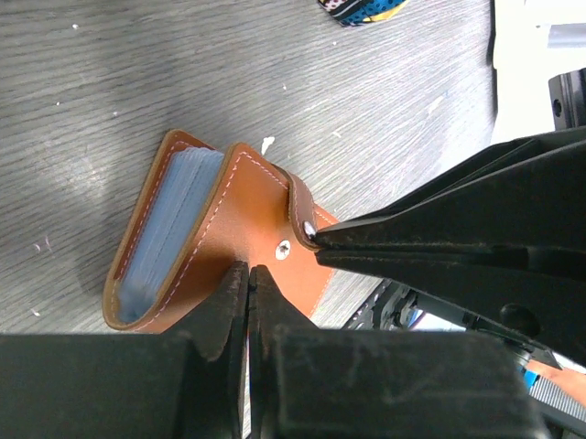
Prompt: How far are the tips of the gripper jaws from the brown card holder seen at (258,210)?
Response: Approximately 23 millimetres.

